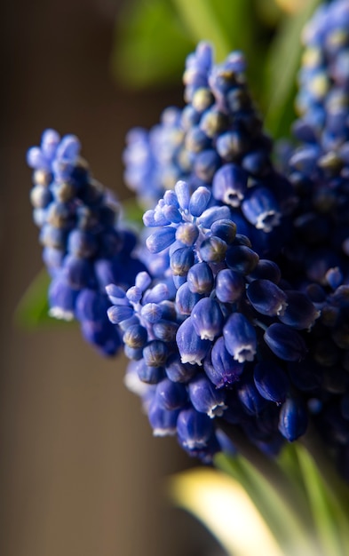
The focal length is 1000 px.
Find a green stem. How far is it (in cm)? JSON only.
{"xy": [271, 475], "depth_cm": 15.8}
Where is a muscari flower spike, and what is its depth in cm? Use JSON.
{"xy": [208, 325], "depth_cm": 12.8}
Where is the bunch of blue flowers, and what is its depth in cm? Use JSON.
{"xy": [79, 238], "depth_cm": 15.0}
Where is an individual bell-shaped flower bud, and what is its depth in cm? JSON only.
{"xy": [240, 337], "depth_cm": 12.8}
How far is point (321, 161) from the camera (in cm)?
15.9
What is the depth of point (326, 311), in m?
0.142
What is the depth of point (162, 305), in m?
0.136
